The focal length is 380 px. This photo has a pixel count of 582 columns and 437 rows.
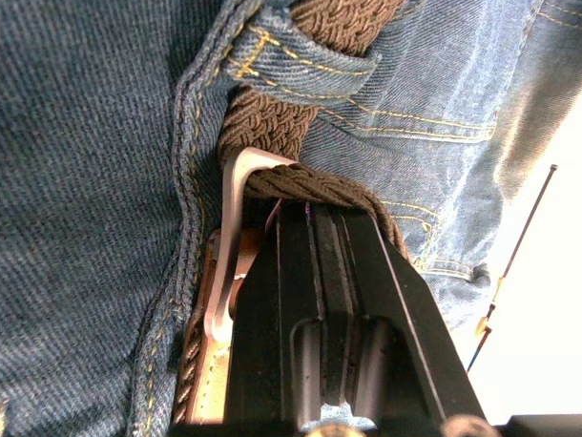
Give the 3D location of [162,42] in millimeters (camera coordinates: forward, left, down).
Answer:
(71, 25, -34)

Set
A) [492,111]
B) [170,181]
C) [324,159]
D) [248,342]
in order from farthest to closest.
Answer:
1. [492,111]
2. [324,159]
3. [170,181]
4. [248,342]

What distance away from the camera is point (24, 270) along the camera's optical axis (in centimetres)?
6.8

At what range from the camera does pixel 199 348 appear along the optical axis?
0.093 metres

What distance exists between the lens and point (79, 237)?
7.4 centimetres

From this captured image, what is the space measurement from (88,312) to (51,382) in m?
0.016

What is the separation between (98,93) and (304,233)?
48mm

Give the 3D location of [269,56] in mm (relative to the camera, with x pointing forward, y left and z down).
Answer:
(78, 5, -35)

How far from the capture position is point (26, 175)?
0.212 feet

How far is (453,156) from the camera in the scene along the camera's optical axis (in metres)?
0.180

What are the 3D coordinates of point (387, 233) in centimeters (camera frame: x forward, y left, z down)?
(8.2, -2.1, 0.3)

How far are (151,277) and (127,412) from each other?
3.6 cm

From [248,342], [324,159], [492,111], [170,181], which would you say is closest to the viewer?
[248,342]

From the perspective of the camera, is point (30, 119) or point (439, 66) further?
point (439, 66)

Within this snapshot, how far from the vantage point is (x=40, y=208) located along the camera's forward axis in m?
0.068

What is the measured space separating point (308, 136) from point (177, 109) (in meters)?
0.054

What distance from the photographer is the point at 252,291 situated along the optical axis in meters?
0.066

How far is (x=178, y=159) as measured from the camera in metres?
0.081

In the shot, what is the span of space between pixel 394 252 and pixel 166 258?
0.053 m

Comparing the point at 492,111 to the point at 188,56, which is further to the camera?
the point at 492,111

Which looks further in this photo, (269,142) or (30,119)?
(269,142)

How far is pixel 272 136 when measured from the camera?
0.305 feet
